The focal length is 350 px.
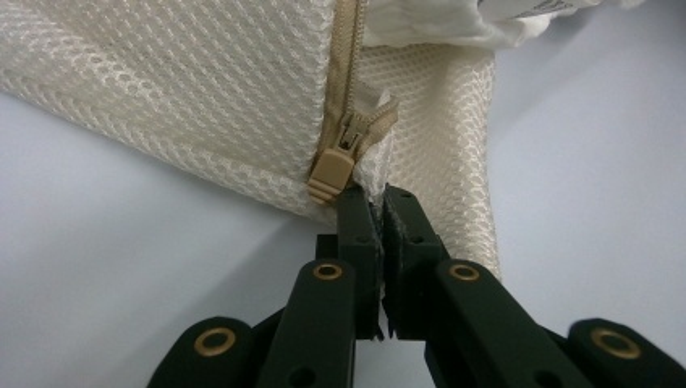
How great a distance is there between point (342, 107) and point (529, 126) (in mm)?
109

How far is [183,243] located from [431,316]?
82mm

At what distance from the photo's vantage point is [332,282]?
0.067 meters

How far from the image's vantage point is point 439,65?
139 millimetres

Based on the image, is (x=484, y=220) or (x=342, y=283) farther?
(x=484, y=220)

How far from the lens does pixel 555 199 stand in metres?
0.147

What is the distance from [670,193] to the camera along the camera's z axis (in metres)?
0.159

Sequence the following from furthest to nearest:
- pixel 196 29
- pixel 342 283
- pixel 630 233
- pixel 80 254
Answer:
1. pixel 630 233
2. pixel 80 254
3. pixel 196 29
4. pixel 342 283

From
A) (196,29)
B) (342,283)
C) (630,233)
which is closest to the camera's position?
(342,283)

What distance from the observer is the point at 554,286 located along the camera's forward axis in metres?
0.131

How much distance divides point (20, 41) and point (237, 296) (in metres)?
0.094

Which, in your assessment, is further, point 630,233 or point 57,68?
point 630,233

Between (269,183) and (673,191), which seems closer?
(269,183)

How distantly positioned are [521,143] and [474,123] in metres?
0.043

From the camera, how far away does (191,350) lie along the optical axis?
0.179 ft

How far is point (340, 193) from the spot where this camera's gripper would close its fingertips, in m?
0.021

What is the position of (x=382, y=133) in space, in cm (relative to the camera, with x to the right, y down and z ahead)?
(1.1, -1.7, 9.9)

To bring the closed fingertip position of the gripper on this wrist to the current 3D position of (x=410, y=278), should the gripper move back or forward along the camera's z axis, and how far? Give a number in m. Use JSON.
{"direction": "back", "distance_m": 0.038}

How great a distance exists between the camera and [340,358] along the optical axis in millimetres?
51

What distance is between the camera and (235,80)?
9.2cm

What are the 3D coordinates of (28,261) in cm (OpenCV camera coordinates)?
(-9.5, 2.0, 10.5)

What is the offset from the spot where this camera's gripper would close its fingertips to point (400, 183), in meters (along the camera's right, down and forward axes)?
(0.011, -0.011, 0.013)

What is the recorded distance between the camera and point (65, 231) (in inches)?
4.31

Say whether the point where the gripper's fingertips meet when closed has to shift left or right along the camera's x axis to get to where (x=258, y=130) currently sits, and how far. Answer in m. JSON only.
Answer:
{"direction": "left", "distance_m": 0.033}

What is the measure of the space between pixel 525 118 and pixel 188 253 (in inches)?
6.03

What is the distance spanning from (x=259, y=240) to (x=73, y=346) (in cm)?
5.9

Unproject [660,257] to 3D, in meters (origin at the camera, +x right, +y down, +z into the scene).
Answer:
(0.131, 0.026, 0.144)
